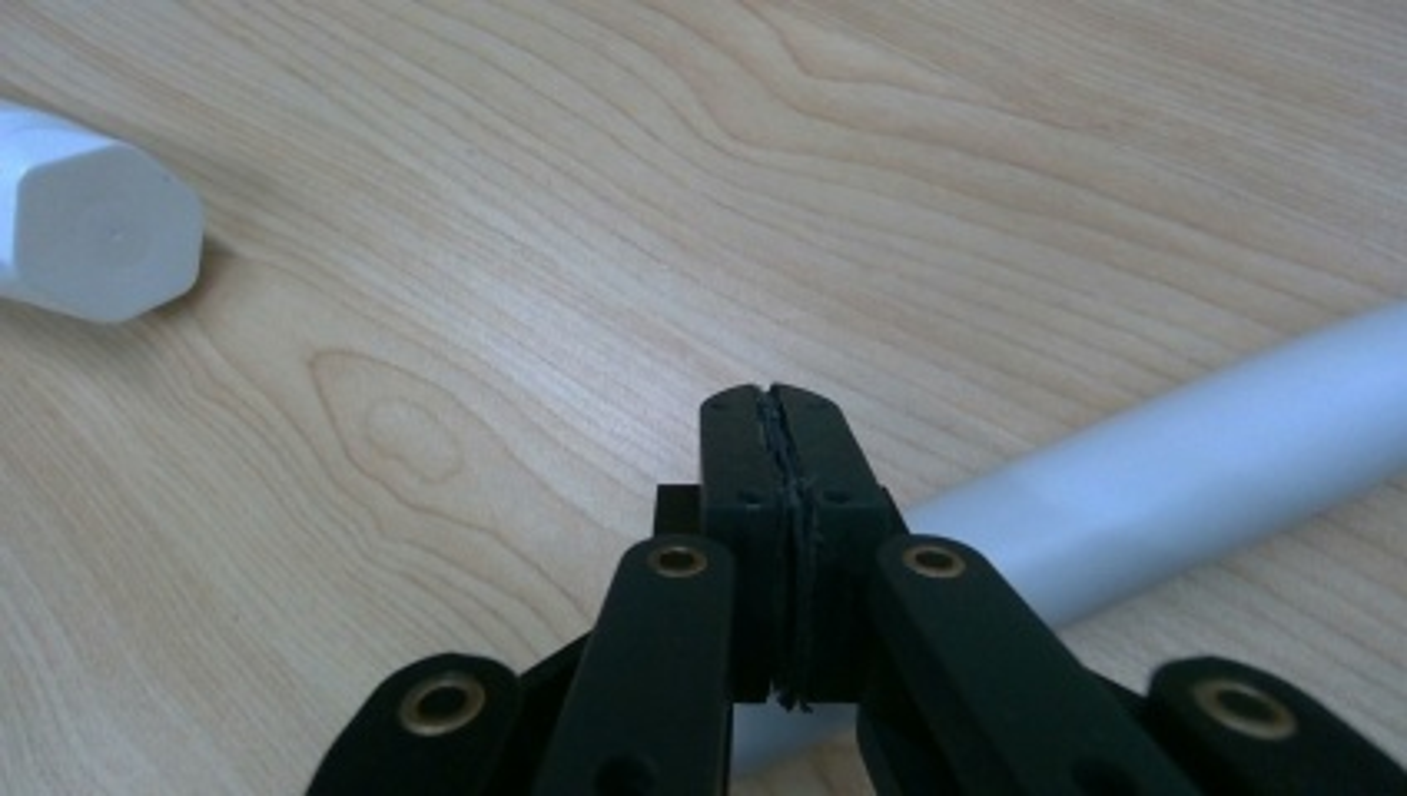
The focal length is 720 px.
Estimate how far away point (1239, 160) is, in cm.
14.4
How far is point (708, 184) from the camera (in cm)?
15.8
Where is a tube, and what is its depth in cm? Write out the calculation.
Position in the image: (1202, 472)
Endpoints: (1150, 401), (1218, 556)
Size in pixels = sqrt((1218 - 1150)^2 + (556 - 401)^2) = 169 px
True size ≈ 2.6 cm
Depth = focal length * true size / size in pixels = 720 * 2.6 / 169 = 11.1 cm
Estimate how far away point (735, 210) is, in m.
0.154
